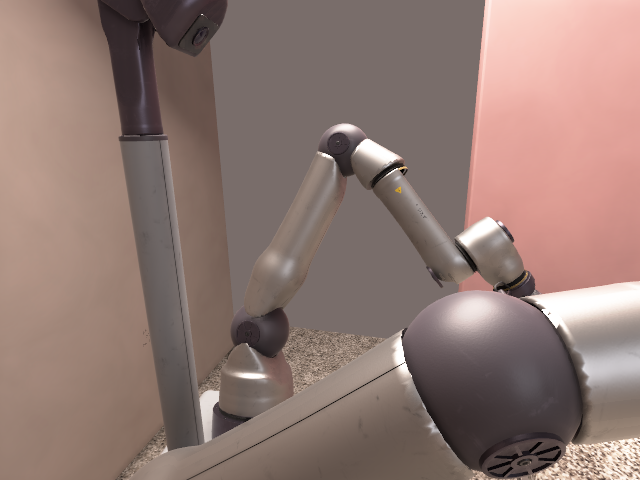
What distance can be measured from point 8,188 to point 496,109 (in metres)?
1.56

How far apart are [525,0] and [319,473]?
61.31 inches

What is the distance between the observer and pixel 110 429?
4.983 feet

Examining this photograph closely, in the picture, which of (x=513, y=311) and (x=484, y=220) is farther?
(x=484, y=220)

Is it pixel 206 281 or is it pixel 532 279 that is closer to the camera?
pixel 532 279

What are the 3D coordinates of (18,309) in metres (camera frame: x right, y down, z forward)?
(-0.881, 0.203, 1.142)

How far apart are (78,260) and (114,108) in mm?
569

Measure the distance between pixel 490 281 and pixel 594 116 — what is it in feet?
3.47

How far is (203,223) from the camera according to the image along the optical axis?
2.06 metres

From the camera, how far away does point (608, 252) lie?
1424 millimetres

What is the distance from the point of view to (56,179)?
1233 millimetres

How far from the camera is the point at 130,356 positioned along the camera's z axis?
1600 mm

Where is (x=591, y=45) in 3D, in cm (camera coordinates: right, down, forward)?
(88.1, -63.1, 126.8)

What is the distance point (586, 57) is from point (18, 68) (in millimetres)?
1735

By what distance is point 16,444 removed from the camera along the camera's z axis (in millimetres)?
1162

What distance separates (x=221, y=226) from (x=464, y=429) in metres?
2.16

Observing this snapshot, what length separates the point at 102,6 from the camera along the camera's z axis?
1.320 ft

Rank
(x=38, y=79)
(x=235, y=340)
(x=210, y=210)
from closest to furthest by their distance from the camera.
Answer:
1. (x=235, y=340)
2. (x=38, y=79)
3. (x=210, y=210)

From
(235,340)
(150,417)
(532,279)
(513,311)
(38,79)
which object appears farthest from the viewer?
(150,417)

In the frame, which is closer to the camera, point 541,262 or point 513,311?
point 513,311

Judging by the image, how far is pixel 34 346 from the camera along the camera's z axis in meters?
1.20

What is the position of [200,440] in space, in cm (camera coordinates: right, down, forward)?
(-17.4, 29.2, 56.9)

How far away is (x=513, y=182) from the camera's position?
1.44 metres
